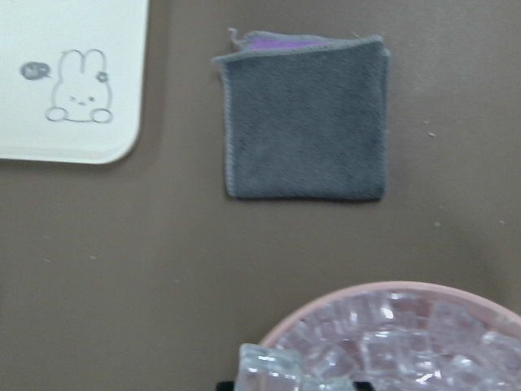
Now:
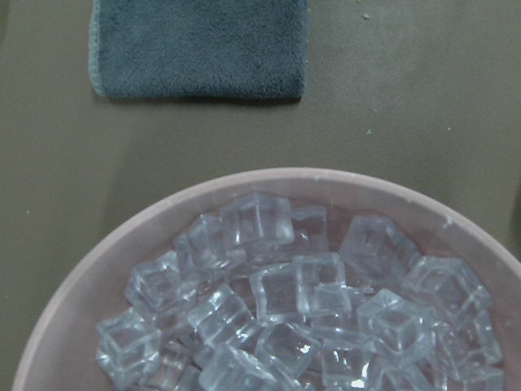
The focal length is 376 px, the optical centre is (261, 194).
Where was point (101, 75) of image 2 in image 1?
[235, 183]
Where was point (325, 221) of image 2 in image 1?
[413, 306]
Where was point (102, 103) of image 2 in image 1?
[231, 200]
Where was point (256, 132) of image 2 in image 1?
[347, 223]
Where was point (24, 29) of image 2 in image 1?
[174, 146]
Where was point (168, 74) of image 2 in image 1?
[283, 183]
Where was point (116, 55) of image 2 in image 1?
[245, 169]
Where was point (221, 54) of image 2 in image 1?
[322, 167]
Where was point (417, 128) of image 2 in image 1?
[476, 221]
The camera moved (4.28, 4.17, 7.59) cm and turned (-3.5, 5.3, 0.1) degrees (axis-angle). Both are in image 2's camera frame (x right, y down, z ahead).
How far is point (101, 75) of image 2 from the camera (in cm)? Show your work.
Match in image 1: (235, 183)
Lens distortion: small
With the camera's turn undone = (235, 183) rotated by (3.5, -5.3, -0.1) degrees = (200, 160)
Parallax in x = 200 − 101 = 99 px
Pixels from centre = 200 − 261 = -61 px
Depth = (focal length × move right − pixels from centre × move ahead) ÷ parallax = (376 × 4.28 − (-61) × 7.59) ÷ 99 = (1609.28 − (-462.99)) ÷ 99 = 2072.27 ÷ 99 = 20.9 cm
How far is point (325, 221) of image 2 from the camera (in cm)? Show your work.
Match in image 1: (413, 306)
Lens distortion: small
With the camera's turn undone = (413, 306) rotated by (3.5, -5.3, -0.1) degrees = (372, 278)
Parallax in y = 278 − 221 = 57 px
Pixels from centre = 278 − 194 = 84 px
Depth = (focal length × move down − pixels from centre × move ahead) ÷ parallax = (376 × 4.17 − 84 × 7.59) ÷ 57 = (1567.92 − 637.56) ÷ 57 = 930.36 ÷ 57 = 16.3 cm
